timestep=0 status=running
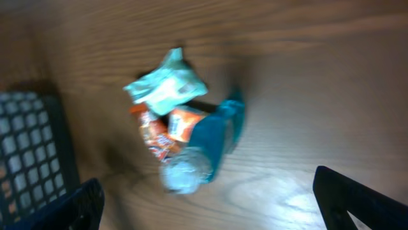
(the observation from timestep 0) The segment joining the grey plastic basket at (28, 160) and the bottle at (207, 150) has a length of 38.2 cm.
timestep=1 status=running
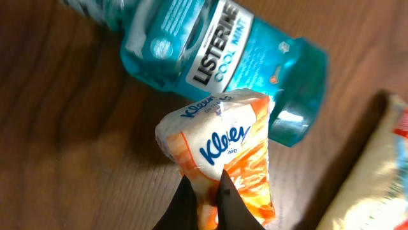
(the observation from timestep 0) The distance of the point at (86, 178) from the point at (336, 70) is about 53.5 cm.
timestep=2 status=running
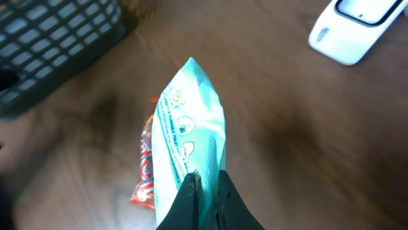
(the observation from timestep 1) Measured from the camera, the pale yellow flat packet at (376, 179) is 18.2 cm away.
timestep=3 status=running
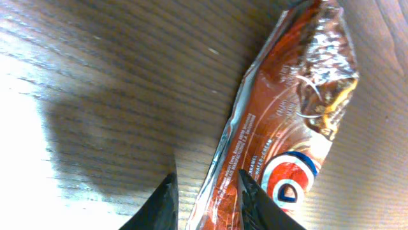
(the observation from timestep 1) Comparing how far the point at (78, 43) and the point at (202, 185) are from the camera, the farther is the point at (78, 43).
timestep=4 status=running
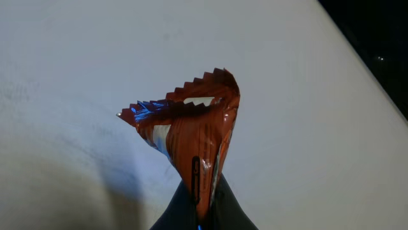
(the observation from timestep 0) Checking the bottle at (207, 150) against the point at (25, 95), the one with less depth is the bottle at (207, 150).
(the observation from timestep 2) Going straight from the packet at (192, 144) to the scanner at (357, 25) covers 33.5 cm.
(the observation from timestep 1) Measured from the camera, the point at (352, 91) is 20.3 cm away.
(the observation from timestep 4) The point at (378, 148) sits 23.6 cm from the camera.
